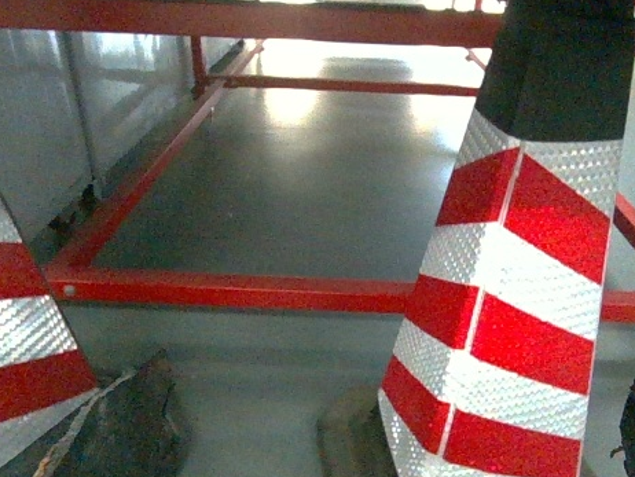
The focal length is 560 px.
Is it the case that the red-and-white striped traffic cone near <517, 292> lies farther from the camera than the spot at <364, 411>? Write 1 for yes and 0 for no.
0
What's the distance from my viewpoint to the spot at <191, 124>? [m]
1.687 m.
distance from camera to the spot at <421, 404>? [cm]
59.3 cm.
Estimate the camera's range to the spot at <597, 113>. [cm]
44.1 cm.
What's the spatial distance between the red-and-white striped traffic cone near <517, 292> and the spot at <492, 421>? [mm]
148 mm.
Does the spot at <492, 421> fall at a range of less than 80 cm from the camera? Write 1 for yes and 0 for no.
1
